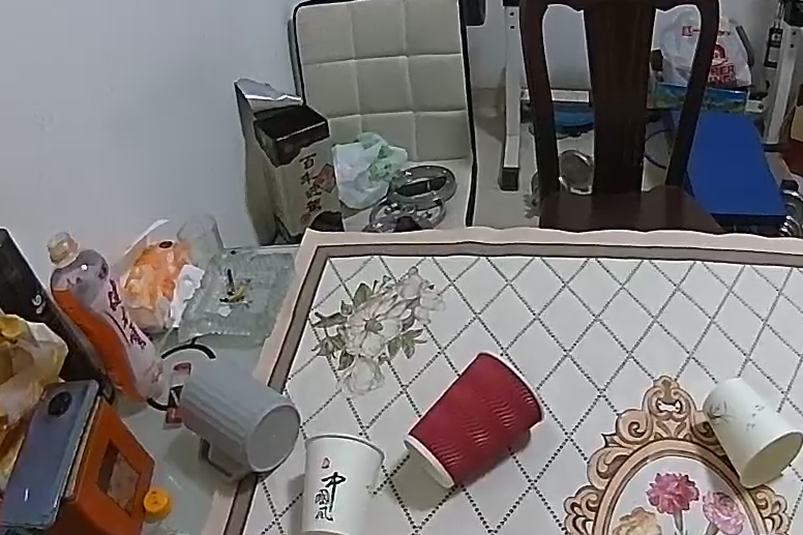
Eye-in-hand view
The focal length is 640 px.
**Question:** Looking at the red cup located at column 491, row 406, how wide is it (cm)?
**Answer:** 7.7 cm

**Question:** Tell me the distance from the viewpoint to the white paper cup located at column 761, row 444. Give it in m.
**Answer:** 0.515 m

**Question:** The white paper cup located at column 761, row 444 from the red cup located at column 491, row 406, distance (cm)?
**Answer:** 24.4 cm

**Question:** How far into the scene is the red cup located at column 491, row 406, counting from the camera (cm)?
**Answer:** 55.9 cm

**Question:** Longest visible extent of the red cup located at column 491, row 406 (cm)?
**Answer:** 11.5 cm

